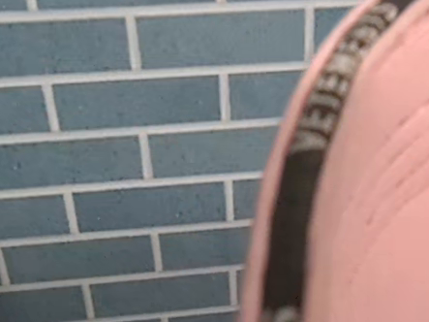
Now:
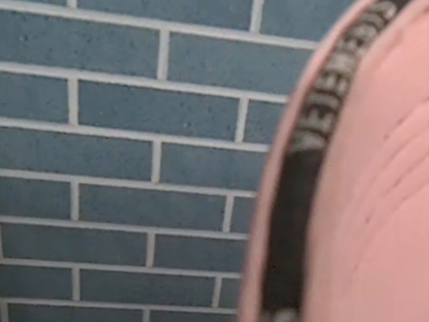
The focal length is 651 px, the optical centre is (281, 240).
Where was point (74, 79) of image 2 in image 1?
[68, 193]
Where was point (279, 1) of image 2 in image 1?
[244, 88]
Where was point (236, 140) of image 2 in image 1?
[228, 219]
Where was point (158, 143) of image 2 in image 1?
[155, 235]
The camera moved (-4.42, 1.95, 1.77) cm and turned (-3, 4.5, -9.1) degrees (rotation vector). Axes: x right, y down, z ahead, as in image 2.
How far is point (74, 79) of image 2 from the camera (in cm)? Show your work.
Same point in image 1: (68, 193)
Lens distortion: small, but non-square pixels can throw off triangulation
Depth ≈ 46.2 cm
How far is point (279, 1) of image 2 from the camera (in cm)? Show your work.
Same point in image 1: (244, 88)
Lens distortion: small, but non-square pixels can throw off triangulation
Depth ≈ 44.9 cm
